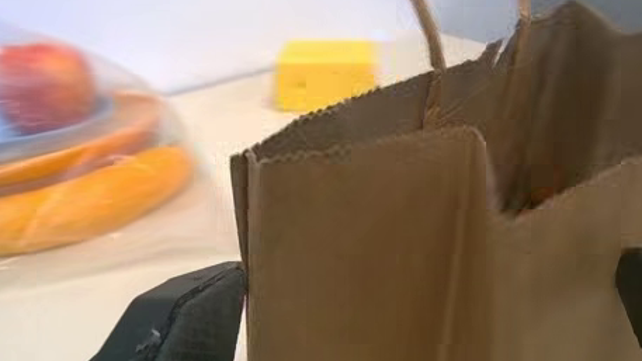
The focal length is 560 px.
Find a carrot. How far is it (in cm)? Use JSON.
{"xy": [79, 209], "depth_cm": 34.6}
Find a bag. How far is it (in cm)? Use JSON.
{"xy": [375, 260], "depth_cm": 10.6}
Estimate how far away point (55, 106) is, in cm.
39.9
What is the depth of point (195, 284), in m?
0.082
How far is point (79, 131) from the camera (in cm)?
36.9
